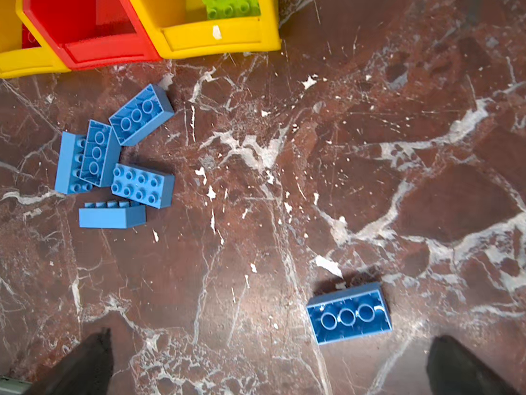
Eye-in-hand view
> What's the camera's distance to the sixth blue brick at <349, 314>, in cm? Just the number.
27.5
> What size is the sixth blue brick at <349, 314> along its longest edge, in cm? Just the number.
6.6
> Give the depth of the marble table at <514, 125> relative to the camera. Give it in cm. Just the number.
24.7
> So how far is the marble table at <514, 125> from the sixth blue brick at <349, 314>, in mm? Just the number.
191
